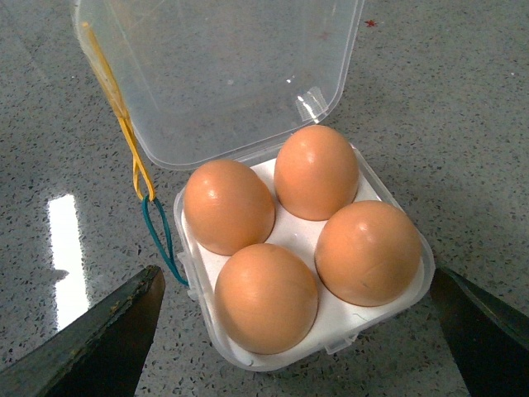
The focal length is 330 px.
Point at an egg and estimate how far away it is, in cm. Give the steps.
Position in the image: (368, 247)
Edge pixels: (344, 300), (392, 206)
Span in pixels = sqrt((392 - 344)^2 + (300 - 206)^2) = 106 px
Physical span ≈ 4.2 cm
Distance from the camera = focal length * physical span / span in pixels = 330 * 4.2 / 106 = 13.1 cm
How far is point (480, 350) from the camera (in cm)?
8.0
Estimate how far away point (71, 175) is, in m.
0.230
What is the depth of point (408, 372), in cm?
14.8
